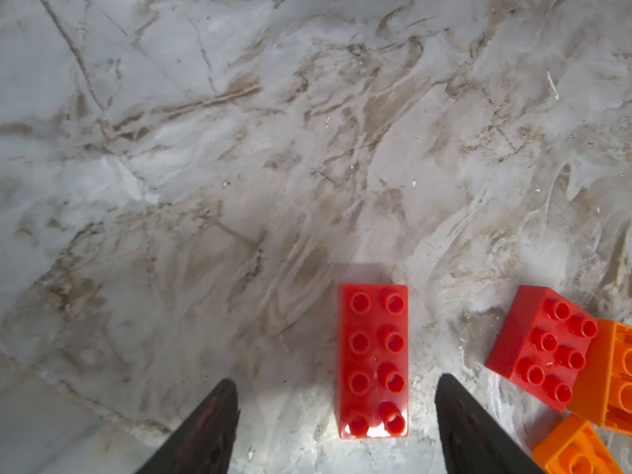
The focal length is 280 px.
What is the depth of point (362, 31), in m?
0.167
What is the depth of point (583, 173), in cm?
17.4
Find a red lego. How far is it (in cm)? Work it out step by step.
Position in the image: (548, 332)
Endpoints: (525, 389), (565, 299)
Span in pixels = √((565 − 525)² + (389 − 299)²) = 98 px
Real span ≈ 4.6 cm
Distance = focal length × real span / span in pixels = 280 × 4.6 / 98 = 13.1 cm
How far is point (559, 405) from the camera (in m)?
0.138
